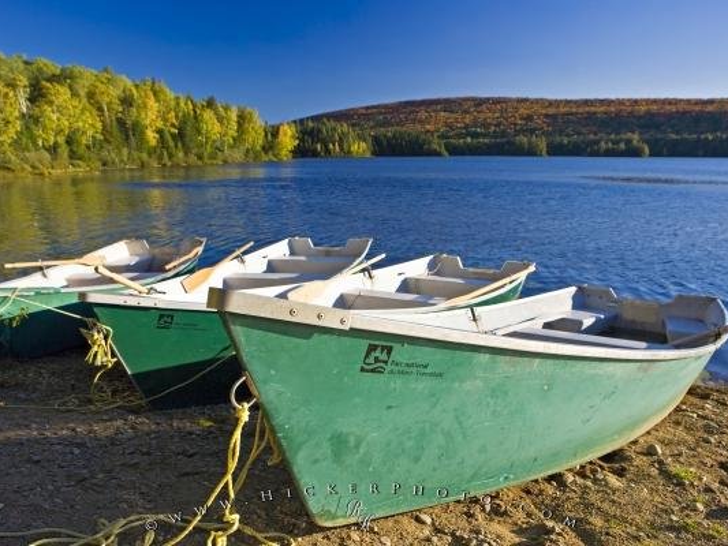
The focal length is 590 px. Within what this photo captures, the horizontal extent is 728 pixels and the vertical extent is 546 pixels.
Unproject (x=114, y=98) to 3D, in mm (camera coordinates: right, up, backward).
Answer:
(-33589, 23401, -78837)

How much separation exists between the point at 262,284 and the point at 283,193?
1461 inches

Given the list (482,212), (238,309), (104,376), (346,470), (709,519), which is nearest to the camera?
(238,309)

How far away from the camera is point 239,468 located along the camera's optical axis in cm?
577

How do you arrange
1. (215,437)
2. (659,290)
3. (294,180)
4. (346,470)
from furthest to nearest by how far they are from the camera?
(294,180)
(659,290)
(215,437)
(346,470)

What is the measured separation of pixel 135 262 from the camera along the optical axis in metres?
11.9

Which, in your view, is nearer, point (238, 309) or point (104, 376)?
point (238, 309)

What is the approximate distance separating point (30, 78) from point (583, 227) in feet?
260

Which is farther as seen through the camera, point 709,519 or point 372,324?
point 709,519

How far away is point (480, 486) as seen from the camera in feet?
16.7

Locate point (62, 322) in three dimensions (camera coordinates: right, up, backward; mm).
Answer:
(-4749, -785, -9229)

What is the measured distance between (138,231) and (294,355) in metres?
25.7

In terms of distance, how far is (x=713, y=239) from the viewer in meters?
23.4

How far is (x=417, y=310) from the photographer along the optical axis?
6.75 meters

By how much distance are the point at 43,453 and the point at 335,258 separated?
641 cm

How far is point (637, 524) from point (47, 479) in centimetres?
528

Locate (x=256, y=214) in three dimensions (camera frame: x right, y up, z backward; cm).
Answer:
(-608, 327, -3309)

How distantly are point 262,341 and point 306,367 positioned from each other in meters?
0.36

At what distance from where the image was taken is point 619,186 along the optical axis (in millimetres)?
50213

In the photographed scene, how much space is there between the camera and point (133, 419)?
275 inches

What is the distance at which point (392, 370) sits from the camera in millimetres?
4145

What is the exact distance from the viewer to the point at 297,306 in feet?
12.0

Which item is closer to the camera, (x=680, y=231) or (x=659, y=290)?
(x=659, y=290)
